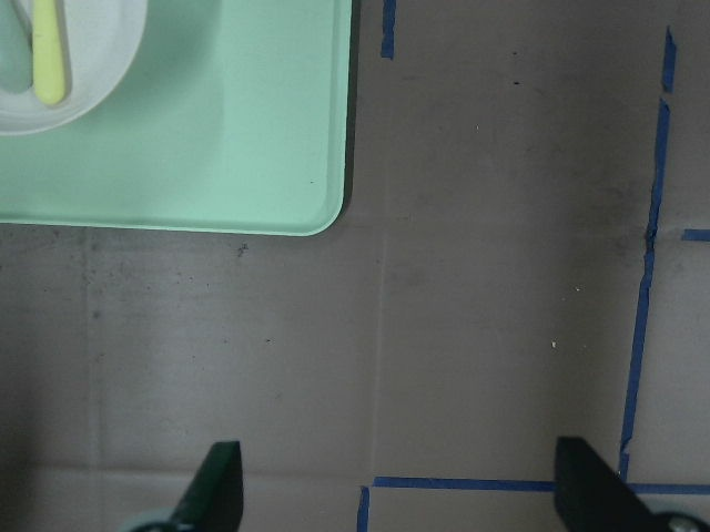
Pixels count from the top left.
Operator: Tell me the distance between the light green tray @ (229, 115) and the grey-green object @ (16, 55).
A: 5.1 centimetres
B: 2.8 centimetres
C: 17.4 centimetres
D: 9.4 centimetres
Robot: C
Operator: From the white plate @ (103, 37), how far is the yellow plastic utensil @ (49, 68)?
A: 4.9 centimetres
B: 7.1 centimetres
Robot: A
